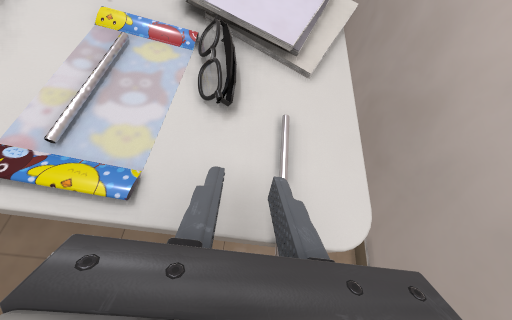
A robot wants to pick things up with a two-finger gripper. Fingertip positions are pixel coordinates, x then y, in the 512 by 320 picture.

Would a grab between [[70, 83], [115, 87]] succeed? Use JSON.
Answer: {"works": true}

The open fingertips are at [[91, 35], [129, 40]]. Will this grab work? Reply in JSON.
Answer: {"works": false, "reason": "off_balance"}

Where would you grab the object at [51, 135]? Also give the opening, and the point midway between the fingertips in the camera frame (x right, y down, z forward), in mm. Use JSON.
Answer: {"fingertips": [[81, 78], [109, 85]], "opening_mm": 31, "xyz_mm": [-183, -89, 234]}

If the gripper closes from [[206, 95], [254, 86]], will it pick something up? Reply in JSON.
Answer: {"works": false, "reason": "off_balance"}

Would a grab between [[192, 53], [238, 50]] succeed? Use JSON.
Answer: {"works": true}

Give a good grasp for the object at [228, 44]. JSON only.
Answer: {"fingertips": [[192, 63], [243, 67]]}

